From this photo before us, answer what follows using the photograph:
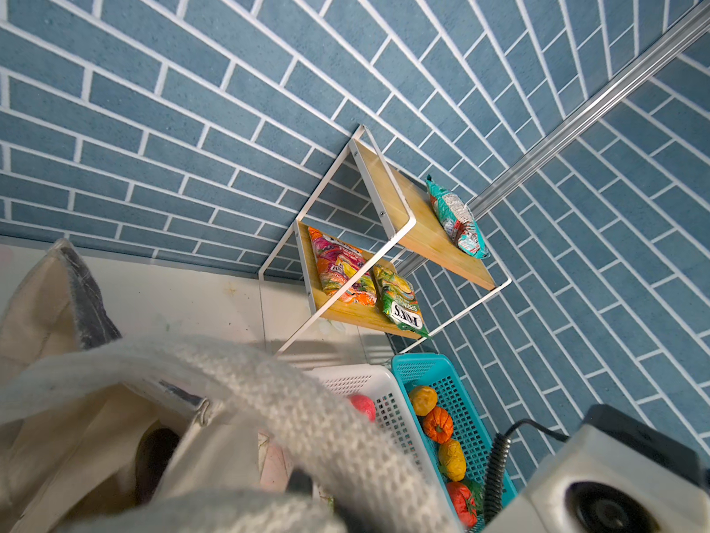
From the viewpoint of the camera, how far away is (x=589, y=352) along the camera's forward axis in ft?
2.085

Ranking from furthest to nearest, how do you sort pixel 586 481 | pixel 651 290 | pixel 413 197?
pixel 651 290 > pixel 413 197 > pixel 586 481

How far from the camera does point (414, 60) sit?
0.467m

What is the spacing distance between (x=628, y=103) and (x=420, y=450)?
0.745m

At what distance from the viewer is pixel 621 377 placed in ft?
1.970

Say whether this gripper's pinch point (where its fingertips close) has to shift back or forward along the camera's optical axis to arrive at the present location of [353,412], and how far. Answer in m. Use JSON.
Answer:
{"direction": "back", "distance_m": 0.030}

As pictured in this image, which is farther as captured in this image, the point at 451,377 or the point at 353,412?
the point at 451,377

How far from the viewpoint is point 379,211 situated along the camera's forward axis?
40.8 centimetres

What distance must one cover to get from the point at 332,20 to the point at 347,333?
0.589m

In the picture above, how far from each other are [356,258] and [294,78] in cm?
28.3

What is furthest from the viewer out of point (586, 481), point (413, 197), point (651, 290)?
point (651, 290)

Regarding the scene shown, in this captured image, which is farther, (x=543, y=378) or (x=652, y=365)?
(x=543, y=378)

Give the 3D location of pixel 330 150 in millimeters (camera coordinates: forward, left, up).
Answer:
(516, 47, 181)

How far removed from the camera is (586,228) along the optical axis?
678 millimetres

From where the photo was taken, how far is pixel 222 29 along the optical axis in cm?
32.8

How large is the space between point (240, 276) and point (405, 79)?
452 millimetres

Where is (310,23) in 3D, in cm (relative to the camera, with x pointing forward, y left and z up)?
(36.5, 5.6, 26.3)

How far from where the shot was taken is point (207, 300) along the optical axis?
0.529 m

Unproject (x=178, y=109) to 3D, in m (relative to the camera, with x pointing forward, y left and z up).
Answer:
(0.362, 0.222, 0.182)

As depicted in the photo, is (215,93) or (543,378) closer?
(215,93)

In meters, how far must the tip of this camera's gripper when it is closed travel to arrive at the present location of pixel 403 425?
0.532

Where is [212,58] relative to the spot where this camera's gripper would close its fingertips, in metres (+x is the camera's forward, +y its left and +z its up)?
(0.253, 0.154, 0.279)

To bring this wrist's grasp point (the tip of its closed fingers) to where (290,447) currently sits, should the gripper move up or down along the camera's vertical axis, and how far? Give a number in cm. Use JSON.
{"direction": "up", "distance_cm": 2.4}

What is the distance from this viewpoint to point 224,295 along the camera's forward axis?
0.564 metres

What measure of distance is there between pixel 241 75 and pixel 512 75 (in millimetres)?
460

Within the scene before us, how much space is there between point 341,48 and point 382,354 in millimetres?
654

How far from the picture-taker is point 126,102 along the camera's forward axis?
33.1cm
